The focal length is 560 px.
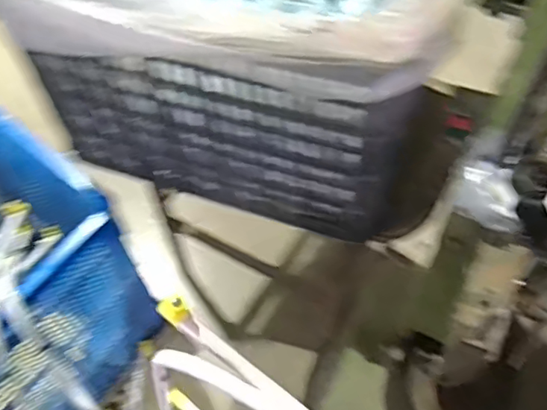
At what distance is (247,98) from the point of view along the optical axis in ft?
2.367

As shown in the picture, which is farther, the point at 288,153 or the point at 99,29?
the point at 288,153

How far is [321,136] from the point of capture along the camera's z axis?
741 mm

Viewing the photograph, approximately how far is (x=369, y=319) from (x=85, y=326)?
0.707 m

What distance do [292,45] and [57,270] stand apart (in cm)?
60.3

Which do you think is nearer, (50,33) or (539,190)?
(539,190)

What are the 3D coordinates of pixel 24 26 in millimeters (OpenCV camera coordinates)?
(-341, -246, 755)

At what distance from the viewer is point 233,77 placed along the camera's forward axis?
0.694 metres

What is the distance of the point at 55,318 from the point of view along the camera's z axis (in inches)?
41.36

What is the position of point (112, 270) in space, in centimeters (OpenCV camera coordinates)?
(-33.1, 13.4, 113.2)

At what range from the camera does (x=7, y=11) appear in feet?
2.433

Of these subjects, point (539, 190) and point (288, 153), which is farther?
point (288, 153)

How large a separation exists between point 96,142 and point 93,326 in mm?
430

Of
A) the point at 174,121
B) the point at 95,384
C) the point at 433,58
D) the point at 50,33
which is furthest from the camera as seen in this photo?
the point at 95,384

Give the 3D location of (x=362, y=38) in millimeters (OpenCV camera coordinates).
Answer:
(90, -171, 568)

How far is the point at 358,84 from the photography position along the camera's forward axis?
2.047 ft

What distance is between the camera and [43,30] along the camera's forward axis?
743 millimetres

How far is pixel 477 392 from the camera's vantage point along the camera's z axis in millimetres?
1464

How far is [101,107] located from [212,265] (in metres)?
0.816

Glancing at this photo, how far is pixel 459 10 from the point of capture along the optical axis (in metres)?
0.689

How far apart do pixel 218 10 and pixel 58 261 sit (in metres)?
0.510

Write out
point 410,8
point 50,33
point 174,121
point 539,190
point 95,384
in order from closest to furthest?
point 539,190 < point 410,8 < point 50,33 < point 174,121 < point 95,384

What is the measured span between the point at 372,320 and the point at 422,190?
2.139 ft
